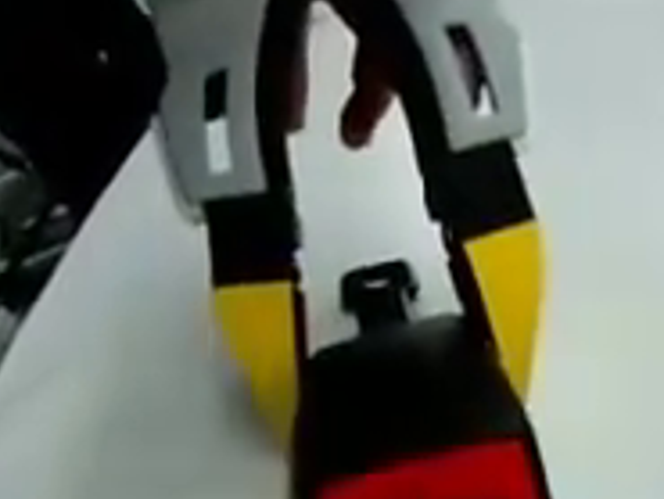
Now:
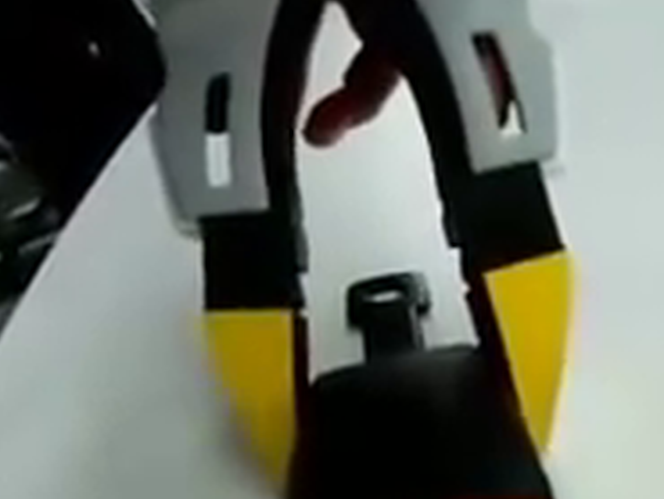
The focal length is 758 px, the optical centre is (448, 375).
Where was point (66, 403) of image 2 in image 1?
[85, 380]
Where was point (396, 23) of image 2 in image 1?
[377, 18]
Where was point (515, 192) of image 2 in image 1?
[489, 167]
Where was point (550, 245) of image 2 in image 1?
[523, 215]
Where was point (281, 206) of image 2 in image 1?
[277, 187]
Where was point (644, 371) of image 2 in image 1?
[620, 335]
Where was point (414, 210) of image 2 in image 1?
[411, 199]
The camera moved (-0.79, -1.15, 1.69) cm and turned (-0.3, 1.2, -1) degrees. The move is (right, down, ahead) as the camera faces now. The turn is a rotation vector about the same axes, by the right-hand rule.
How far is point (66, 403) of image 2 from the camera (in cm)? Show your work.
In image 1: (85, 380)
Lens distortion: too large to triangulate
Depth ~ 23.4 cm
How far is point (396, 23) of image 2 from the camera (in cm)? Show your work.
In image 1: (377, 18)
Lens distortion: too large to triangulate
Depth ~ 17.2 cm
